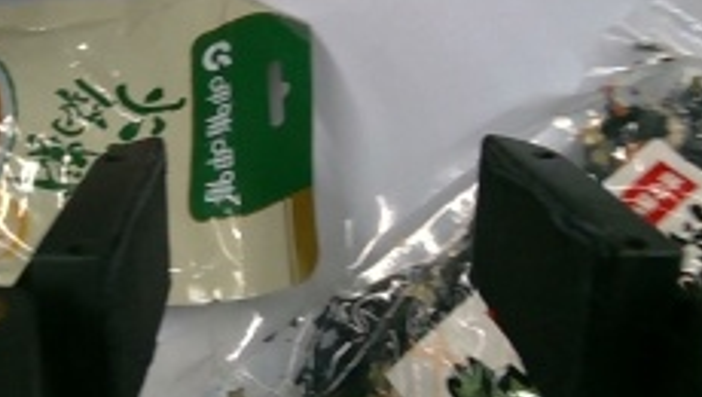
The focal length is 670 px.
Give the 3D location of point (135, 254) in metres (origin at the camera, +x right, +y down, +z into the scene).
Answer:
(-0.025, 0.007, 0.076)

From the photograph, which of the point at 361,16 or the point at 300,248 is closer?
the point at 300,248

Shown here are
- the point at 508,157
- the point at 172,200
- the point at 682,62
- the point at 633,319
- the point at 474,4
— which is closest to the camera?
the point at 633,319

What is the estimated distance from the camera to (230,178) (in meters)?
0.214

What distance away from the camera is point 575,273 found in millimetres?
77

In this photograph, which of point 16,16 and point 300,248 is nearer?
point 300,248

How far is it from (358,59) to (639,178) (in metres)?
0.103

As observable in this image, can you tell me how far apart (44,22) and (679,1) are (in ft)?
0.818

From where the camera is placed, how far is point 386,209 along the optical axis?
0.230 metres

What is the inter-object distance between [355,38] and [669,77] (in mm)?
110

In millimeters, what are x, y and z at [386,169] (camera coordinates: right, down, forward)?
(12, -10, 235)

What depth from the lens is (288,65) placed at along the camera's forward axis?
21.6cm

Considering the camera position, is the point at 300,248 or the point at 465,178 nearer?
the point at 300,248

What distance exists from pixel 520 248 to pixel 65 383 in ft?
0.187

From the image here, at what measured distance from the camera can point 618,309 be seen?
0.075 m

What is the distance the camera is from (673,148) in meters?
0.226

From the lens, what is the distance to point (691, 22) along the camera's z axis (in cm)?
26.1

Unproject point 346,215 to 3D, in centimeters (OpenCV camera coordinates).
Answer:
(-0.2, 0.5, 22.8)

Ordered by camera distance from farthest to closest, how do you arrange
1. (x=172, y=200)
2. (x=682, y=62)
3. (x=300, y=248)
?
(x=682, y=62) > (x=172, y=200) > (x=300, y=248)

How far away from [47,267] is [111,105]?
18.3cm

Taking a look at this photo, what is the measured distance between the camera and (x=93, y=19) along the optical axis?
0.253m

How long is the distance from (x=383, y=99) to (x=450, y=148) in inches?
1.19

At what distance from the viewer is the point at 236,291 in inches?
7.95
